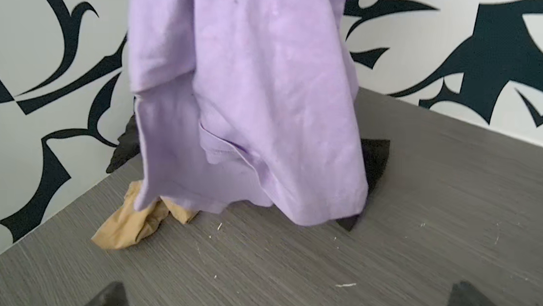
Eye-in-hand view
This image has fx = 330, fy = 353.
(1) Would the tan-orange cloth at (128, 226) need to be nudged right or left to be horizontally centred in the image?
Solution: right
(2) Say the robot moves its gripper 44 cm forward in the direction it's pointing. Would the fingertips end up past where they'd be level with the tan-orange cloth at (128, 226)? Return a boolean.
Solution: true
